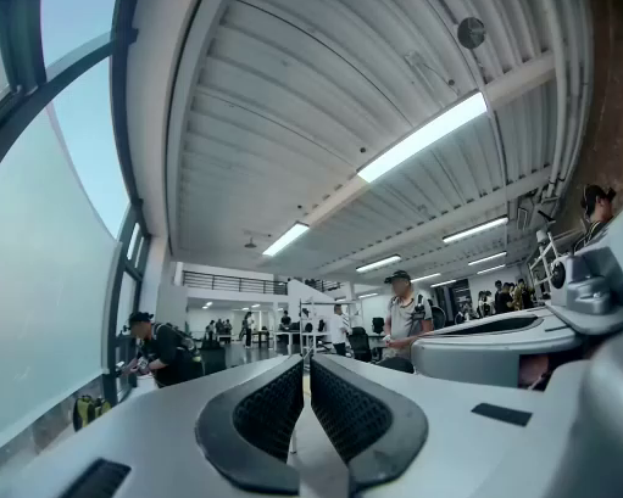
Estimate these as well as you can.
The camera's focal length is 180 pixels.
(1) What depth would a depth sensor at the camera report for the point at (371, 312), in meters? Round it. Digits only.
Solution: 5.3
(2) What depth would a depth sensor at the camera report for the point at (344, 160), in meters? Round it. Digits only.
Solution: 1.9
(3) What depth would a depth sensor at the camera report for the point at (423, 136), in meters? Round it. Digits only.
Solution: 1.2
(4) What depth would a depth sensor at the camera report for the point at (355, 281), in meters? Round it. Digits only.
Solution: 4.9
